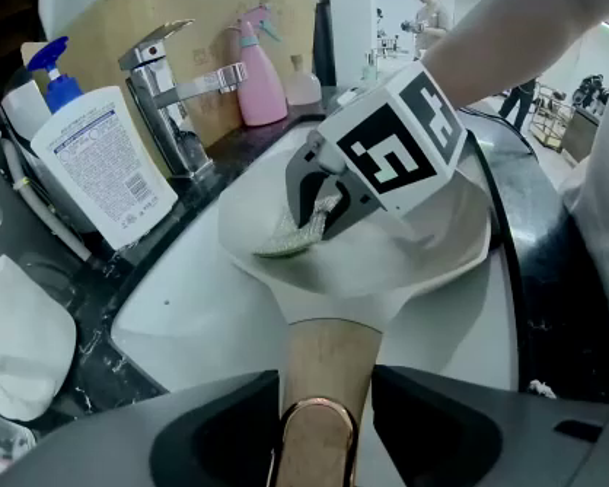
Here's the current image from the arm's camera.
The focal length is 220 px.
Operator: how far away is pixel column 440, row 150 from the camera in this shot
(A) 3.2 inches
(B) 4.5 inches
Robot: B
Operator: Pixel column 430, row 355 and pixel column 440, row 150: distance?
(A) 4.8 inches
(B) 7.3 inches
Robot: A
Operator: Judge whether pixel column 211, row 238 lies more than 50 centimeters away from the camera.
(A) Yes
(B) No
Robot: B
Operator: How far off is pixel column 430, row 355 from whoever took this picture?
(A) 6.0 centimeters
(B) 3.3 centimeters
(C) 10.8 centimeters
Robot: C
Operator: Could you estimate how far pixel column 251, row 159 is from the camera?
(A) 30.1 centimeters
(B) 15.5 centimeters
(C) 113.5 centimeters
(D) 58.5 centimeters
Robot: A
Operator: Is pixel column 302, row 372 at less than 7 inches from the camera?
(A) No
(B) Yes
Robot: B
